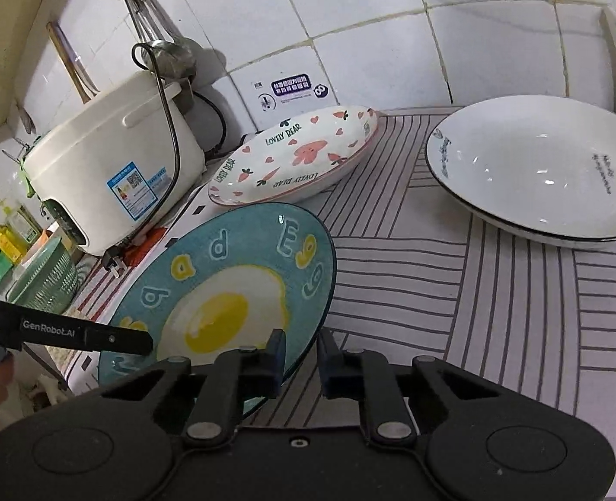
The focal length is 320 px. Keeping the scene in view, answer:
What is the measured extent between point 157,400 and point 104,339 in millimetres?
145

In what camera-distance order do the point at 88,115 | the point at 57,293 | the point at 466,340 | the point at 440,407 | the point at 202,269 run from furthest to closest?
the point at 57,293 > the point at 88,115 > the point at 202,269 > the point at 466,340 > the point at 440,407

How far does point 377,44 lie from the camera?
323mm

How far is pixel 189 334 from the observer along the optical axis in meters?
0.202

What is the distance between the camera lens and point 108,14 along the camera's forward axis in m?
0.398

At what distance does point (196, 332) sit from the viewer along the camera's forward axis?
20.1 cm

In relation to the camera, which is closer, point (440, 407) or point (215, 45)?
point (440, 407)

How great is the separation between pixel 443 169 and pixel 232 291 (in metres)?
0.169

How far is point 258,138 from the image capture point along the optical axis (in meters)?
0.407

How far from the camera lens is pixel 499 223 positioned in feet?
0.496

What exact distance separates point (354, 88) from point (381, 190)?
0.644ft

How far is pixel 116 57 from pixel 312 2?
16.85 inches

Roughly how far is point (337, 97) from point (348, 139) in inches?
3.81

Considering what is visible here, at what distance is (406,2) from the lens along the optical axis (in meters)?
0.267

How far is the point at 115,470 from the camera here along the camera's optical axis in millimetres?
38

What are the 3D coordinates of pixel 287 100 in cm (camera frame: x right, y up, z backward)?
(-2.8, 21.6, -43.4)

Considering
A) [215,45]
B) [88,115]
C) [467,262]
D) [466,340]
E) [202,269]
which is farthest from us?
[215,45]

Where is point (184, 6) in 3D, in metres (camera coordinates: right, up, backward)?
(-0.180, 0.367, -0.360)

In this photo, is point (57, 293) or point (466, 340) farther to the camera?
point (57, 293)

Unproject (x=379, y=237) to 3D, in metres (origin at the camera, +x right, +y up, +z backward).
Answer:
(0.051, 0.009, -0.227)

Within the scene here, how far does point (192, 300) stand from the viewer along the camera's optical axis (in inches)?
8.86

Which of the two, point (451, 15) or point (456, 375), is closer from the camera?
point (456, 375)

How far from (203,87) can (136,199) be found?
0.228 m
